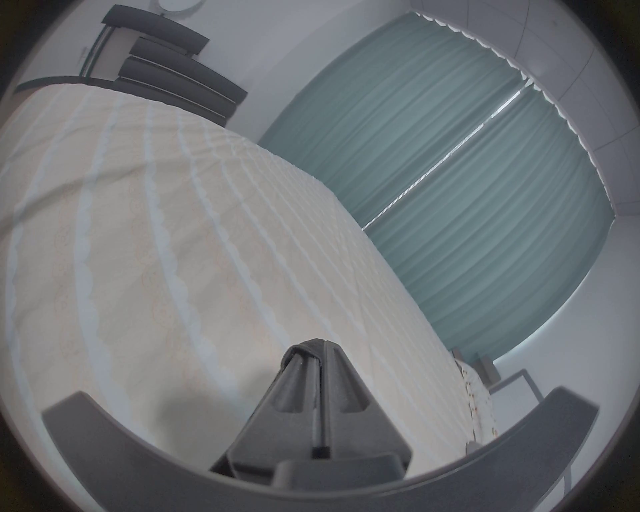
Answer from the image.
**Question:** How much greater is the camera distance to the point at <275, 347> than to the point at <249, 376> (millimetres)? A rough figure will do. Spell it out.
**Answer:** thirty-eight millimetres

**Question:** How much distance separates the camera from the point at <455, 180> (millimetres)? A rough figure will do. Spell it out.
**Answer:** one thousand forty-nine millimetres

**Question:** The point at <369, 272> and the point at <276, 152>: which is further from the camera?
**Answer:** the point at <276, 152>

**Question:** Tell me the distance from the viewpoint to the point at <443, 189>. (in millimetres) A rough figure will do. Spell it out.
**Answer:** one thousand one hundred five millimetres

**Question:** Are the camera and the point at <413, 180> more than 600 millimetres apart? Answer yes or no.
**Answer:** yes

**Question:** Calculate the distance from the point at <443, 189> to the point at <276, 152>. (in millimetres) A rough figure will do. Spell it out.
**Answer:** one thousand six hundred ninety-two millimetres

